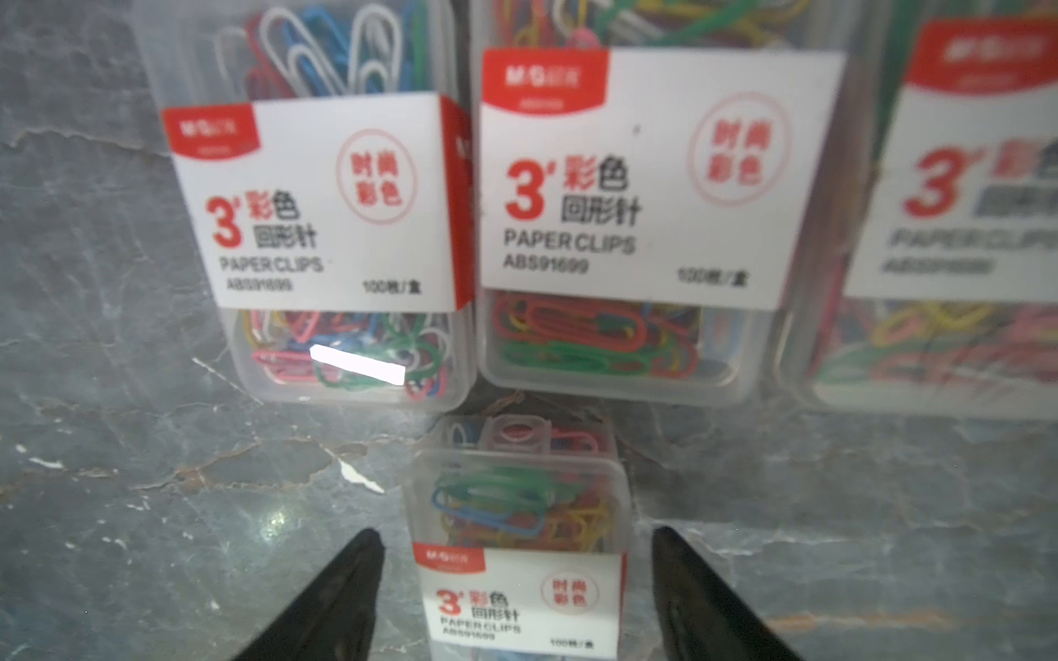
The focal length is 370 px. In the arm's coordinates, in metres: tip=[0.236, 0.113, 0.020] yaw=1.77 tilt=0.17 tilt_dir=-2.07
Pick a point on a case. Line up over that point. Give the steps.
Case: at (215, 47)
Going straight down, the gripper lands at: (520, 539)
Error right in the picture ≈ -0.051 m
Error up in the picture ≈ 0.100 m
Picture right, in the arm's axes = (cos(yaw), sin(yaw)) = (cos(1.77), sin(1.77)) = (-0.198, 0.980)
Picture up, in the arm's axes = (-sin(yaw), cos(yaw)) = (-0.980, -0.198)
Move = error right × picture right + error up × picture up = -0.051 × (-0.198, 0.980) + 0.100 × (-0.980, -0.198) = (-0.088, -0.070) m
Target = tip + move = (0.236, 0.113) + (-0.088, -0.070) = (0.148, 0.043) m
Distance to move = √((-0.088)² + (-0.070)²) = 0.112 m
Already lined up (within 0.02 m)? 0.112 ≥ 0.02, so no
